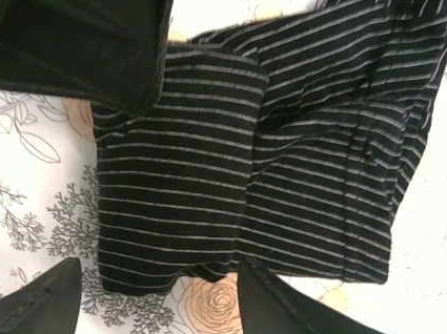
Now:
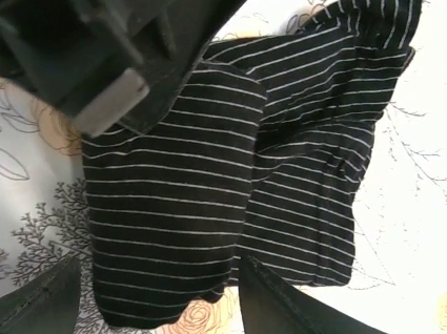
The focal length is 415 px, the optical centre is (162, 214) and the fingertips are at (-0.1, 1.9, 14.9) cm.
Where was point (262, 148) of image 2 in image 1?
[263, 128]
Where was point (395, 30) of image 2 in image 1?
out of view
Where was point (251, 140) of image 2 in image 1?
[245, 119]
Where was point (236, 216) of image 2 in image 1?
[231, 195]
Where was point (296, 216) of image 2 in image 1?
[317, 203]
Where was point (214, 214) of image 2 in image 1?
[202, 190]
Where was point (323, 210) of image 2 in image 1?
[350, 197]
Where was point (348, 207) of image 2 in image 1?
[382, 195]
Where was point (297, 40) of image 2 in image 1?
[311, 17]
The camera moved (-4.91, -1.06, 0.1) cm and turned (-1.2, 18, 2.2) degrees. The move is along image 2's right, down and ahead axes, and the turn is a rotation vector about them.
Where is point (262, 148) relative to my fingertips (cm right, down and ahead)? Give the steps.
Match in image 1: (263, 128)
Lens distortion: small
Corrected for the turn = (263, 128) rotated by (1.2, -18, -2.2) degrees = (127, 120)
Shift in x = 127 - 262 = -135 px
Pixels from centre = 127 - 162 = -35 px
Depth = (focal length * move right - pixels from centre * move ahead) / shift = (415 * (-4.91) - (-35) * 0.1) / (-135) = (-2037.65 - (-3.5)) / (-135) = -2034.15 / (-135) = 15.1 cm
Right of the camera = (x - centre x) * depth / focal length = (262 - 162) * 15.1 / 415 = 3.6 cm
Down from the camera = (y - centre y) * depth / focal length = (148 - 214) * 15.1 / 415 = -2.4 cm
Offset = (right, down, depth) - fingertips = (3.6, -2.4, 15.1) - (-0.1, 1.9, 14.9) = (3.7, -4.3, 0.2) cm
Between the fingers? no
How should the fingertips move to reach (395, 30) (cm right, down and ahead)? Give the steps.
Match in image 1: out of view, so can't triangulate
Estimated depth: about 15.9 cm
Right of the camera: about 9.1 cm
Down from the camera: about -7.2 cm
Offset = (right, down, depth) - fingertips = (9.1, -7.2, 15.9) - (-0.1, 1.9, 14.9) = (9.2, -9.1, 1.0) cm
Between the fingers? no
